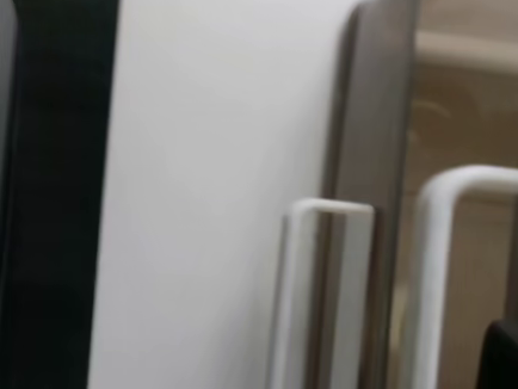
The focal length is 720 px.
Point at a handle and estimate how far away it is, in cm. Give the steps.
Location: (352, 288)
Opposite edges: (275, 318), (362, 326)
Span in pixels = √((362 - 275)² + (326 - 318)²) = 87 px
Actual span ≈ 3.6 cm
Depth = focal length × actual span / span in pixels = 720 × 3.6 / 87 = 29.8 cm
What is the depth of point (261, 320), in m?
0.357
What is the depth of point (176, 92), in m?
0.359
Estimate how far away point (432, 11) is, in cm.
33.9
